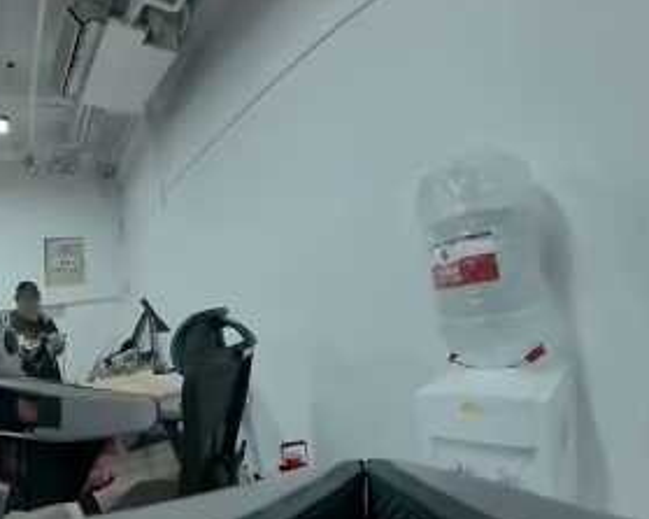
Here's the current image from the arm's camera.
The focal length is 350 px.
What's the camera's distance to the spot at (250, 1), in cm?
171.9 cm or so.

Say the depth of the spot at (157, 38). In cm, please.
196.6 cm, roughly.

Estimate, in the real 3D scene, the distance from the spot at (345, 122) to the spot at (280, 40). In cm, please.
Approximately 66.5 cm.

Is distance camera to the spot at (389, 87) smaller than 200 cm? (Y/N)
Y

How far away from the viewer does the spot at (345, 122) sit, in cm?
The depth is 122.5 cm.

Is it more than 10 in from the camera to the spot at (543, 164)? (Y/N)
Y

